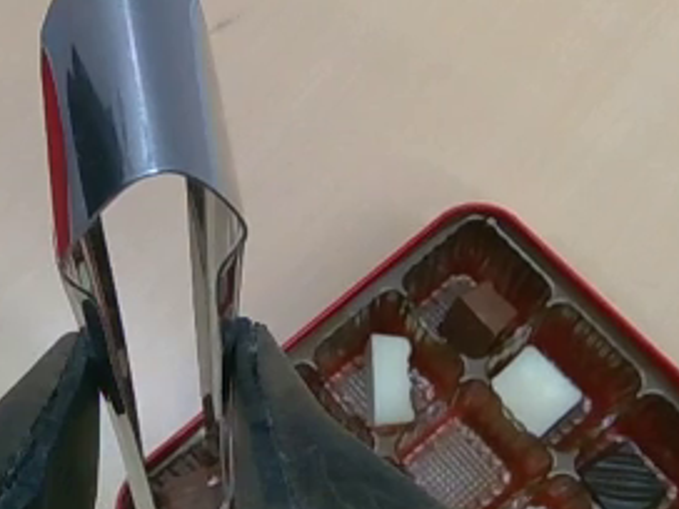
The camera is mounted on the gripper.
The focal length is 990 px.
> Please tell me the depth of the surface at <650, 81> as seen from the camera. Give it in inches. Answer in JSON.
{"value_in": 18.0}
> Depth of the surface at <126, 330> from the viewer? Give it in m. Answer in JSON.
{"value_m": 0.130}
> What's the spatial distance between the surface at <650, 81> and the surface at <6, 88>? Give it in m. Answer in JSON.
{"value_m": 0.296}
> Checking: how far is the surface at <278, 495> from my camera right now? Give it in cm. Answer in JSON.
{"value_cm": 8.7}
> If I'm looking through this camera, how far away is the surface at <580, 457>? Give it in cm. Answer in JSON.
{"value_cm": 37.6}
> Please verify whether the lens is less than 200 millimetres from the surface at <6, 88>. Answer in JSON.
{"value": false}
